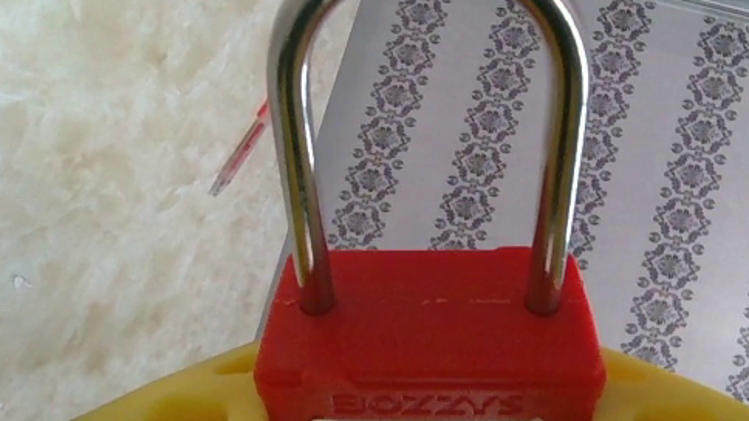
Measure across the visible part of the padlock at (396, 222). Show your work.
True span ≈ 3.2 cm
Opposite edges: (290, 222), (570, 222)
Span in pixels = 570 - 290 = 280 px
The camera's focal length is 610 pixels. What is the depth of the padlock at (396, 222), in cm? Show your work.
Depth = focal length · true span / span in pixels = 610 · 3.2 / 280 = 7.0 cm
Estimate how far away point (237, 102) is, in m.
0.518
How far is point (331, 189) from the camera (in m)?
0.818
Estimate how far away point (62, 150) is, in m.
0.323
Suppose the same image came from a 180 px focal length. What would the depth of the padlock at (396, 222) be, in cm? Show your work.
Depth = focal length · true span / span in pixels = 180 · 3.2 / 280 = 2.1 cm
